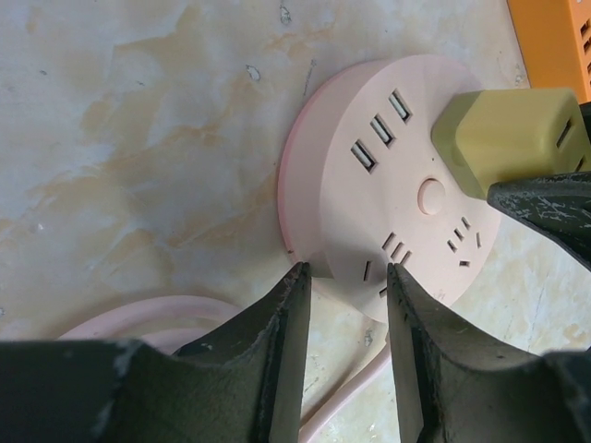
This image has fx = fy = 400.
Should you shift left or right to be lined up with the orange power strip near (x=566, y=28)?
Hmm, right.

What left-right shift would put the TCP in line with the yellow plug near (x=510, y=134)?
Probably 51 mm right.

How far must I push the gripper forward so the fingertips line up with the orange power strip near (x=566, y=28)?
About 127 mm.

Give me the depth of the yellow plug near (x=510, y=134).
It's 127 mm away.

